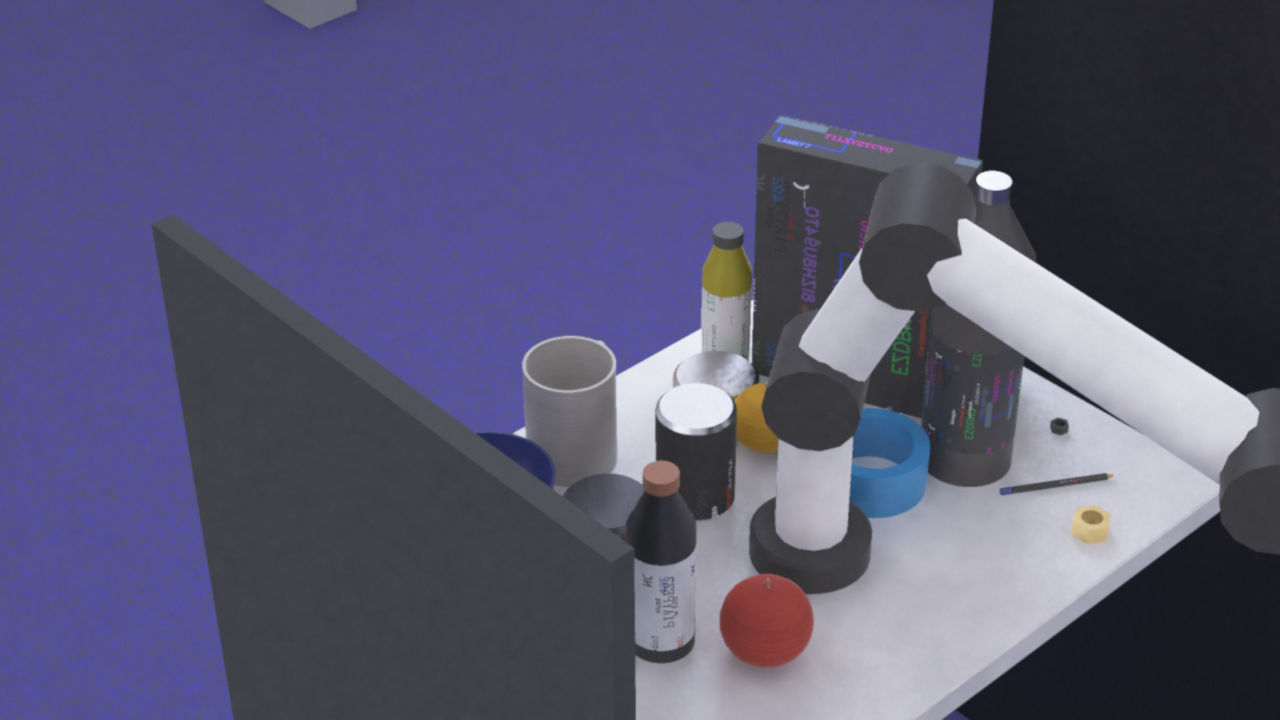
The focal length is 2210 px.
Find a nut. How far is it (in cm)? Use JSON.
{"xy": [1091, 524], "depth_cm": 202.8}
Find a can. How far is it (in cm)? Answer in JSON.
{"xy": [699, 445], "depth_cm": 197.5}
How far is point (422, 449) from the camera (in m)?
1.54
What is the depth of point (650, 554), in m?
1.81
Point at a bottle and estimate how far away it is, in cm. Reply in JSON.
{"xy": [727, 293], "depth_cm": 215.7}
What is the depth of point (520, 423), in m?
3.50
